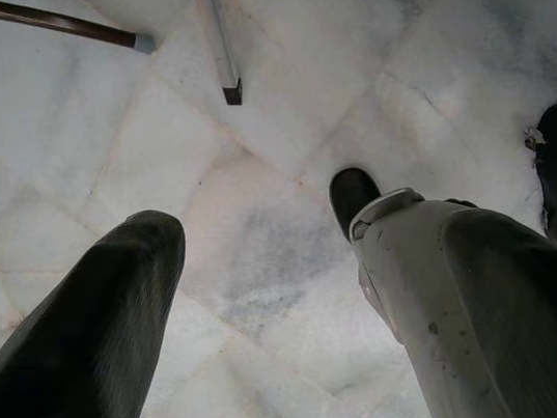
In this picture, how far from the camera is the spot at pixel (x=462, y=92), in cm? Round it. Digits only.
57
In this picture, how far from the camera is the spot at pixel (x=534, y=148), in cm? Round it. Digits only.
57
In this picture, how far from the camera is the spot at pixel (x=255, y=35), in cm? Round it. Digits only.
59
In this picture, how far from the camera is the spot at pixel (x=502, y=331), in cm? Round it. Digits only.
8
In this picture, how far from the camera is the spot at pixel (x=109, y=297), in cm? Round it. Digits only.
6
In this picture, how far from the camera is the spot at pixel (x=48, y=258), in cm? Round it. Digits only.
69
